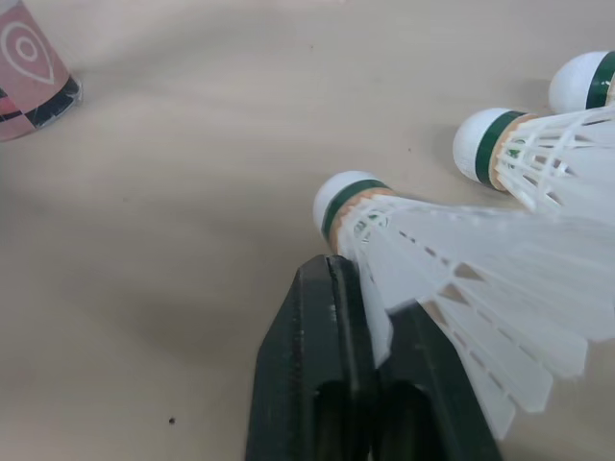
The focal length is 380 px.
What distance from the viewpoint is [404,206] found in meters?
0.109

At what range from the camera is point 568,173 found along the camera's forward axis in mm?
117

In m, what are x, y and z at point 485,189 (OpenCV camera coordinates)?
(0.070, -0.017, 0.148)

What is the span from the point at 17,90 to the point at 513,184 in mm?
258

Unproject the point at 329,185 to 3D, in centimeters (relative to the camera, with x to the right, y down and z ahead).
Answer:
(0.7, -1.5, 12.2)

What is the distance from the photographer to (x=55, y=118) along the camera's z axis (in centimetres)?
22.8

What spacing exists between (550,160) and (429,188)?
43 mm

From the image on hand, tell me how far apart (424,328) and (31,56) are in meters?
0.257

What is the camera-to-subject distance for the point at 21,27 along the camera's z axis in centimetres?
20.6

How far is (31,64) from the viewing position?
8.33 inches

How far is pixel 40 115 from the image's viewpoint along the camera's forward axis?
22.3 centimetres

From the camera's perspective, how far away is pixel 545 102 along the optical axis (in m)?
0.175

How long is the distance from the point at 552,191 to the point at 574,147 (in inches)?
0.58

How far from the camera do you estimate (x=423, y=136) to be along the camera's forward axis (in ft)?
0.545

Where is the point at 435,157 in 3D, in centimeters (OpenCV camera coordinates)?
(5.4, -3.1, 15.8)

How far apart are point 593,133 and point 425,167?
0.057 m

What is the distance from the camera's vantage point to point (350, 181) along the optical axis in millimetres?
122

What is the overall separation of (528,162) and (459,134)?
0.089ft
